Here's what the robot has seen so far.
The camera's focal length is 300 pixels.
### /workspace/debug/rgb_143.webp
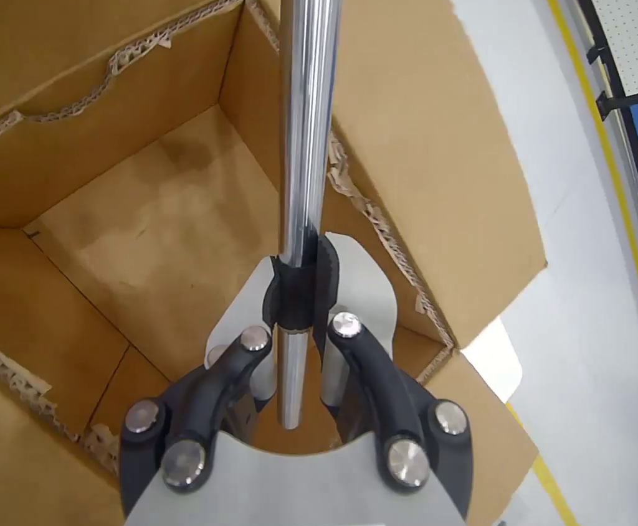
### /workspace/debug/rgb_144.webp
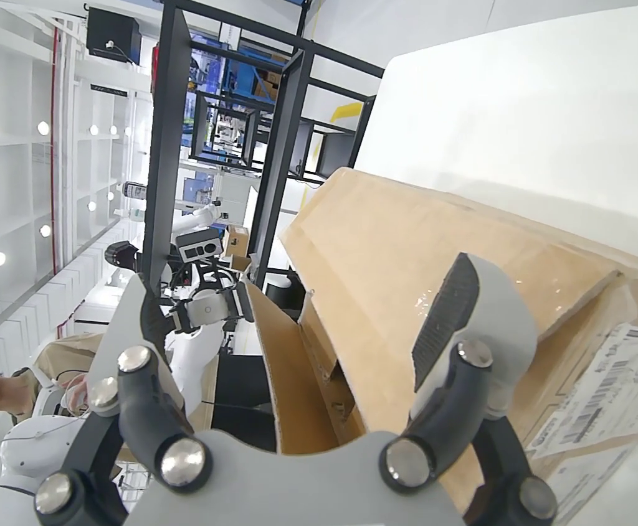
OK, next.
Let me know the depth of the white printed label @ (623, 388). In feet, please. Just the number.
0.5
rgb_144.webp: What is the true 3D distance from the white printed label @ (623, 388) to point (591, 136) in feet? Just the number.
0.7
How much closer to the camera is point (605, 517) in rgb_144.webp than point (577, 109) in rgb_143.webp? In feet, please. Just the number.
4.4
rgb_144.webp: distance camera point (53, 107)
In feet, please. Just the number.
13.4
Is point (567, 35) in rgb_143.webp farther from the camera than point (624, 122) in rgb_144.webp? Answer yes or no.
Yes
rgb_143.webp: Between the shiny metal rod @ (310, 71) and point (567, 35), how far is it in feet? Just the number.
7.6
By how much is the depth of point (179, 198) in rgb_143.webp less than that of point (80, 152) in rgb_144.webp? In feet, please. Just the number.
14.3
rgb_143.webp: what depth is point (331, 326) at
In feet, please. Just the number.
0.3
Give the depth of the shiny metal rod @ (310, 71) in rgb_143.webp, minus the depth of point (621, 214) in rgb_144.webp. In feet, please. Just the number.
-0.5
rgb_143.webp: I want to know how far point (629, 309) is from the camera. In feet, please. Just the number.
6.9
